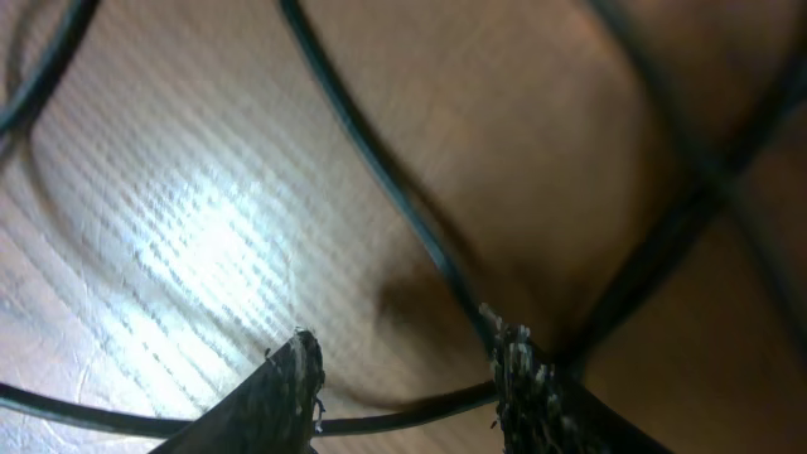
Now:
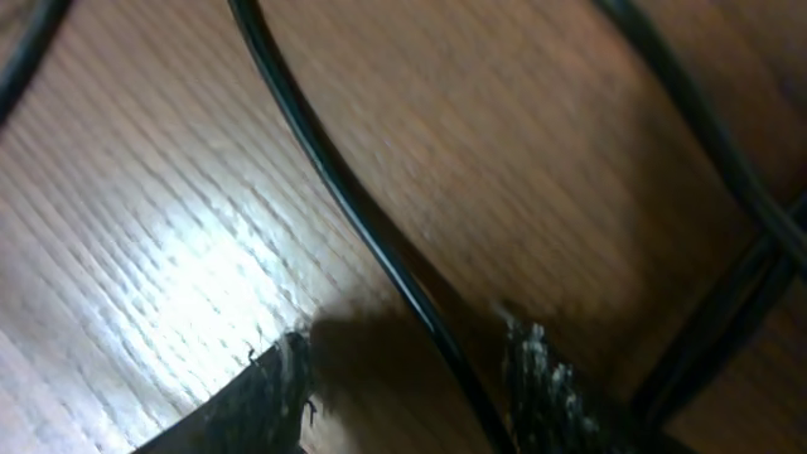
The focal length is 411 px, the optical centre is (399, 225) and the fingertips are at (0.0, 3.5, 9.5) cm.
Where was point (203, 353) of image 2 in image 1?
[240, 279]
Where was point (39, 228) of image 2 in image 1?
[93, 176]
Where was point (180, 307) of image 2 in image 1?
[219, 241]
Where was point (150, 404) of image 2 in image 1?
[196, 322]
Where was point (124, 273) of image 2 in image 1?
[169, 215]
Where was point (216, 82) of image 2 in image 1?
[243, 48]
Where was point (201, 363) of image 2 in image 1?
[237, 287]
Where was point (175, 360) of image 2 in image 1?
[216, 285]
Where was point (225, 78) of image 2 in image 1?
[249, 44]
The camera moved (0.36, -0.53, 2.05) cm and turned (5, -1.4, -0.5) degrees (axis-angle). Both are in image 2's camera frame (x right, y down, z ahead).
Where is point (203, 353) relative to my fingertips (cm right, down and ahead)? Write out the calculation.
Same point in image 1: (240, 279)
Lens distortion: small
Corrected for the turn = (240, 279) rotated by (-5, 1.4, 0.5) degrees = (249, 314)
Shift in x = 249 − 203 = 46 px
Pixels from centre = 249 − 399 = -150 px
Depth = (focal length × move right − pixels from centre × move ahead) / shift = (411 × 0.36 − (-150) × 2.05) / 46 = (147.96 − (-307.5)) / 46 = 455.46 / 46 = 9.9 cm
Right of the camera = (x − centre x) × depth / focal length = (203 − 399) × 9.9 / 411 = -4.7 cm
Down from the camera = (y − centre y) × depth / focal length = (353 − 225) × 9.9 / 411 = 3.1 cm
From the fingertips = (right, down, depth) − fingertips = (-4.7, 3.1, 9.9) − (0.0, 3.5, 9.5) = (-4.7, -0.4, 0.4) cm
Would closing now pinch that exact spot? maybe
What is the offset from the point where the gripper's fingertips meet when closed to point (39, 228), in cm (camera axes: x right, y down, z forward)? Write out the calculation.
Same point in image 1: (93, 176)
Lens distortion: small
Corrected for the turn = (93, 176) rotated by (-5, 1.4, 0.5) degrees = (111, 210)
Shift in x = 111 − 39 = 72 px
Pixels from centre = 111 − 399 = -288 px
Depth = (focal length × move right − pixels from centre × move ahead) / shift = (411 × 0.36 − (-288) × 2.05) / 72 = (147.96 − (-590.4)) / 72 = 738.36 / 72 = 10.3 cm
Right of the camera ≈ -9.2 cm
Down from the camera ≈ 0.1 cm
From the fingertips = (right, down, depth) − fingertips = (-9.2, 0.1, 10.3) − (0.0, 3.5, 9.5) = (-9.2, -3.4, 0.8) cm
Would closing now pinch that exact spot? no
